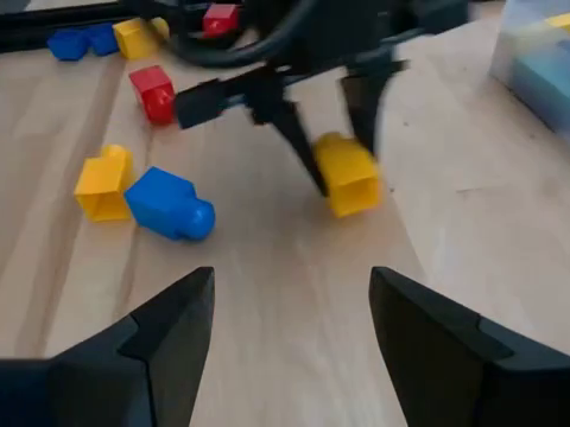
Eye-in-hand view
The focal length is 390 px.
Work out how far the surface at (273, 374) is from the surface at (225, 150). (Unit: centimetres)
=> 19.3 centimetres
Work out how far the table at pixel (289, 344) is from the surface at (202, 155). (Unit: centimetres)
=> 17.9 centimetres
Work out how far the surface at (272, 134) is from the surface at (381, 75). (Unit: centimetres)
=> 12.8 centimetres
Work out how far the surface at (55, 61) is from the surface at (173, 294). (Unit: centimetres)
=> 48.7 centimetres
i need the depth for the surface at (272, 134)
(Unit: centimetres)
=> 34.2 centimetres
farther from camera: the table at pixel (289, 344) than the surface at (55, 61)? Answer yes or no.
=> No
